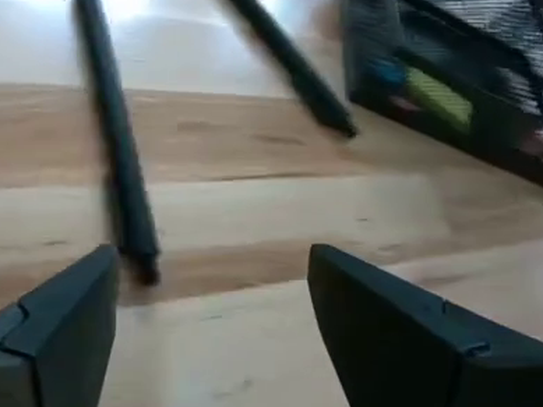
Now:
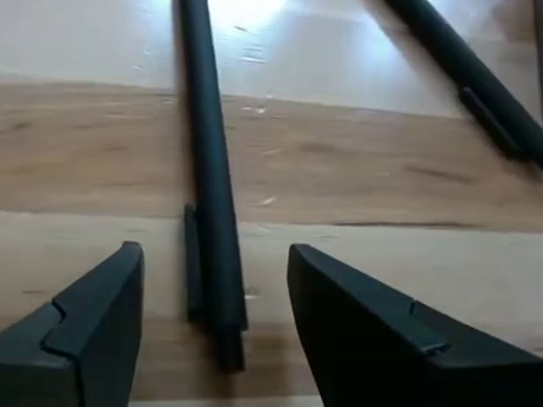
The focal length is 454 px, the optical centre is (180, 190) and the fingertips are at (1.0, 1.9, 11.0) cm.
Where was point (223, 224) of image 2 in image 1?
[135, 188]
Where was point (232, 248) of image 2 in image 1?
[143, 204]
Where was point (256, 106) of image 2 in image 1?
[148, 97]
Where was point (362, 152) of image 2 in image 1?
[224, 127]
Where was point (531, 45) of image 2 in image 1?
[338, 42]
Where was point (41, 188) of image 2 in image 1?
out of view
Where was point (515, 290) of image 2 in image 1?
[328, 214]
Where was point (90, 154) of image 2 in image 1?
[22, 141]
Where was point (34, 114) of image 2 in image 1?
out of view
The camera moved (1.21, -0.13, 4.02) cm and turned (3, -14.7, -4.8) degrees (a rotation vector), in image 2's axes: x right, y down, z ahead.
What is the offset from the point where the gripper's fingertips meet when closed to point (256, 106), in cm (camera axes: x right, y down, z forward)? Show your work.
Same point in image 1: (148, 97)
Lens distortion: small
With the camera's turn undone = (148, 97) rotated by (-3, 14.7, 4.8) degrees = (272, 123)
Shift in y = 123 - 106 = 17 px
Pixels from centre = 123 - 190 = -67 px
Depth = (focal length · move down - pixels from centre · move ahead) / shift = (454 · (-0.13) - (-67) · 4.02) / 17 = (-59.02 - (-269.34)) / 17 = 210.32 / 17 = 12.4 cm
Right of the camera = (x - centre x) · depth / focal length = (256 - 180) · 12.4 / 454 = 2.1 cm
Down from the camera = (y - centre y) · depth / focal length = (106 - 190) · 12.4 / 454 = -2.3 cm
Offset = (right, down, depth) - fingertips = (2.1, -2.3, 12.4) - (1.0, 1.9, 11.0) = (1.1, -4.2, 1.4) cm
Between the fingers? no
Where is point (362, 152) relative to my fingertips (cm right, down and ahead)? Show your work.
Same point in image 1: (224, 127)
Lens distortion: small
With the camera's turn undone = (224, 127) rotated by (-3, 14.7, 4.8) degrees = (351, 157)
Shift in x = 351 - 362 = -11 px
Pixels from centre = 351 - 180 = 171 px
Depth = (focal length · move right - pixels from centre · move ahead) / shift = (454 · 1.21 - 171 · 4.02) / (-11) = (549.34 - 687.42) / (-11) = -138.08 / (-11) = 12.6 cm
Right of the camera = (x - centre x) · depth / focal length = (362 - 180) · 12.6 / 454 = 5.1 cm
Down from the camera = (y - centre y) · depth / focal length = (152 - 190) · 12.6 / 454 = -1.1 cm
Offset = (right, down, depth) - fingertips = (5.1, -1.1, 12.6) - (1.0, 1.9, 11.0) = (4.1, -3.0, 1.6) cm
Between the fingers? no
